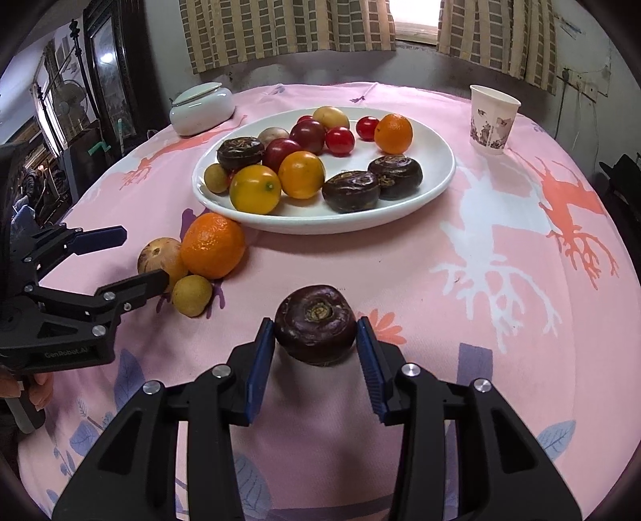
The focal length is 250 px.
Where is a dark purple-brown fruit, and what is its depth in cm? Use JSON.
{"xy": [315, 322], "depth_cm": 11.3}
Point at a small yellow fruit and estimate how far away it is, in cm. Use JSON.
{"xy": [192, 291], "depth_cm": 14.0}
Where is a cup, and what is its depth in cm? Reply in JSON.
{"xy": [495, 109], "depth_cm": 19.4}
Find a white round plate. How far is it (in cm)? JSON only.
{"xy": [323, 217], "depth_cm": 13.8}
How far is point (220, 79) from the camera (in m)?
0.92
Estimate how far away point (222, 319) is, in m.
0.15
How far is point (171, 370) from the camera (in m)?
0.13
